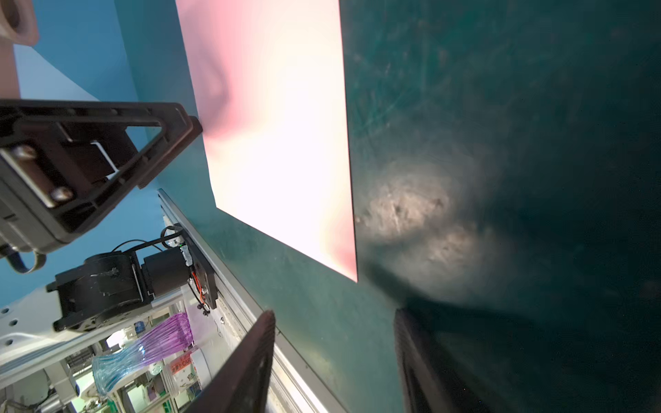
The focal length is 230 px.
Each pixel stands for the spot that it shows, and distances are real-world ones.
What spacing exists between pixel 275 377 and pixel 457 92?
0.867 ft

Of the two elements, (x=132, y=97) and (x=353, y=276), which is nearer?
(x=353, y=276)

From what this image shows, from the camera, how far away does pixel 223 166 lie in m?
0.20

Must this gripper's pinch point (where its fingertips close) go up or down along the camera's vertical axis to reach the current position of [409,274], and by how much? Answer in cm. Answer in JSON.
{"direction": "up", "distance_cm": 2.1}

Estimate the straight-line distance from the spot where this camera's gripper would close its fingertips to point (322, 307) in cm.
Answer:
4.5

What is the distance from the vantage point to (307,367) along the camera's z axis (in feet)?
0.57

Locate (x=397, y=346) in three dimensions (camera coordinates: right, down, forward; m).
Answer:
(0.025, 0.056, 0.090)

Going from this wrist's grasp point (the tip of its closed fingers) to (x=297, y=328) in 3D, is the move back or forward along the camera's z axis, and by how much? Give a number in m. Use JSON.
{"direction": "forward", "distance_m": 0.074}

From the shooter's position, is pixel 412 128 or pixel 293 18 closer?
pixel 412 128

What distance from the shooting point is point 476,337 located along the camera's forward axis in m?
0.07

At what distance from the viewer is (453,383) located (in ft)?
0.20

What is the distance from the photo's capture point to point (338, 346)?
13.4 centimetres

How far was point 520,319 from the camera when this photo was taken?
2.50 inches

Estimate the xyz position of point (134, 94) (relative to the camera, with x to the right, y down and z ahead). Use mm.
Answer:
(-452, -206, 527)

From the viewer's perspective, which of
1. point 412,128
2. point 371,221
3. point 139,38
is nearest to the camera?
point 412,128

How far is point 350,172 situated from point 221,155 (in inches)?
5.90

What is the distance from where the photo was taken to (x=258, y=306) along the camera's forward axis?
0.747 feet

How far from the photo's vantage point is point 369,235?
0.317ft

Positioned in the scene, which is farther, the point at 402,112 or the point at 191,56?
the point at 191,56

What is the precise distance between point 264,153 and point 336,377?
0.454 feet

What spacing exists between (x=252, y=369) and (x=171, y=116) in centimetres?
12.5

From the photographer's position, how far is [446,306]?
3.09 inches

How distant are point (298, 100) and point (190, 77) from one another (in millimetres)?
171

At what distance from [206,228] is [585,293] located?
13.59 inches

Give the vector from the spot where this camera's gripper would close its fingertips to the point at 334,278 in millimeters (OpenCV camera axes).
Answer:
(2, -8, 27)

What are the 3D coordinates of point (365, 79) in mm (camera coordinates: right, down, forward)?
(11, -37, 81)

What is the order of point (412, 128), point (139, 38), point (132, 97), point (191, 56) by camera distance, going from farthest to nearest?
1. point (132, 97)
2. point (139, 38)
3. point (191, 56)
4. point (412, 128)
